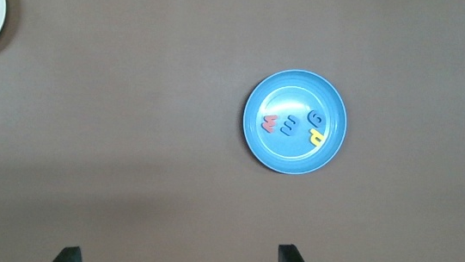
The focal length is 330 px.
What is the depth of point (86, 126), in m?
0.640
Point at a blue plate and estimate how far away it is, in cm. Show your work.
Pixel: (336, 146)
Opposite edges: (242, 121), (346, 121)
Size in the image = 346 - 242 = 104 px
Actual size ~ 19.7 cm
Distance from the camera = focal length * actual size / size in the image = 330 * 19.7 / 104 = 62.5 cm
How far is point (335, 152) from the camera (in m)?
0.626
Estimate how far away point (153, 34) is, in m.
0.638
